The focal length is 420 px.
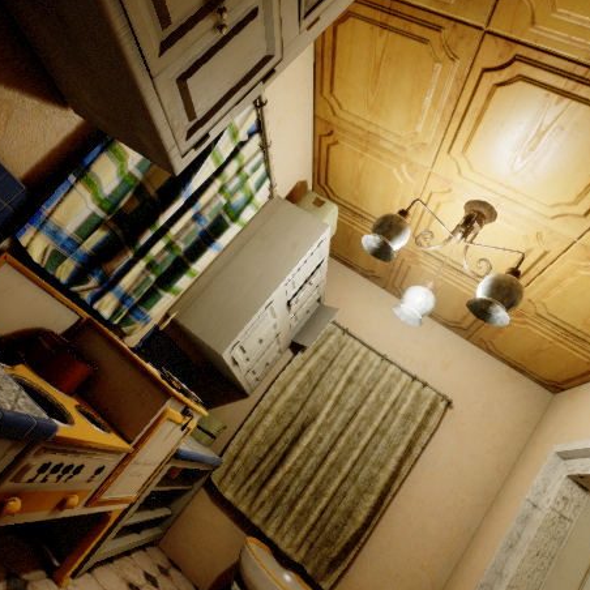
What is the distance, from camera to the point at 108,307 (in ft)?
6.43

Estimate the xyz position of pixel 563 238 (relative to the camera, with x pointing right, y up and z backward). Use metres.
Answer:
(1.40, 0.30, -2.36)

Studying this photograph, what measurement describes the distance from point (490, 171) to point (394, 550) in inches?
107

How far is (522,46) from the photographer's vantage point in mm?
1750

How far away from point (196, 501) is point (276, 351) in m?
1.39

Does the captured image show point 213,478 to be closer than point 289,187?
No

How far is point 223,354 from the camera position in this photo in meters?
2.48

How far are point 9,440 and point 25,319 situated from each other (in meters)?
0.78

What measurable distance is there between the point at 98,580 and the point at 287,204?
252 cm

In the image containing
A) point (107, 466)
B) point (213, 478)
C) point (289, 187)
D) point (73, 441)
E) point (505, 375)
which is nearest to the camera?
point (73, 441)

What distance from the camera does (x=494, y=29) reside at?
1760 millimetres

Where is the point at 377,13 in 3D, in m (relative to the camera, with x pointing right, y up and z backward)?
(0.37, 1.30, -1.99)

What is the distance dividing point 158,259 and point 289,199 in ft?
4.54

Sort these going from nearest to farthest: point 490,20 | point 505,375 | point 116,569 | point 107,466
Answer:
point 107,466, point 490,20, point 116,569, point 505,375

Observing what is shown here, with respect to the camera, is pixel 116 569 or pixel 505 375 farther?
pixel 505 375

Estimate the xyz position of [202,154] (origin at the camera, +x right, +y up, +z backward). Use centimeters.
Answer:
(-42, 63, -183)

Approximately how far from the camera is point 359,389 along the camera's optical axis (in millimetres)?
3638

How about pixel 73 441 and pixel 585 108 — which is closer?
pixel 73 441

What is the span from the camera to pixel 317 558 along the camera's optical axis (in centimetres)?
307

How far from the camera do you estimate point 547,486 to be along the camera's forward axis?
2.75 m

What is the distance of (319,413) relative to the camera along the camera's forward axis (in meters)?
3.46

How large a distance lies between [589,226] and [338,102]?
4.85 feet

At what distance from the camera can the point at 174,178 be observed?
70.6 inches
